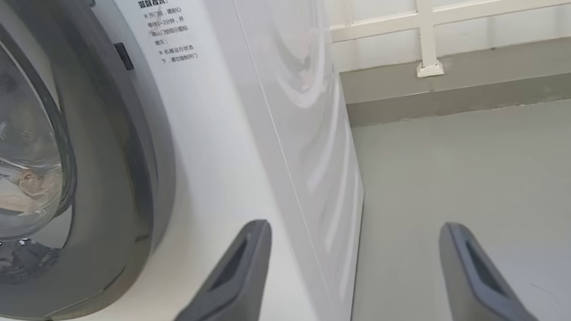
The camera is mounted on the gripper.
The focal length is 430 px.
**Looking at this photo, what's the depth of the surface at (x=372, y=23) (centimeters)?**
Estimated at 99.3 cm.

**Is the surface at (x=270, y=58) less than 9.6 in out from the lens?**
No

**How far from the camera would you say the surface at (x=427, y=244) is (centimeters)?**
It's roughly 69.1 cm from the lens.

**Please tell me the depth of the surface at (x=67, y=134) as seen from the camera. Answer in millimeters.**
Somewhere near 335 mm.

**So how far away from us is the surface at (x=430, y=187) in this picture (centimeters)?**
It's roughly 81.7 cm from the lens.

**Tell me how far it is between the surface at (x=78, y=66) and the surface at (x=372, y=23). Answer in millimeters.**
It comes to 823 mm.

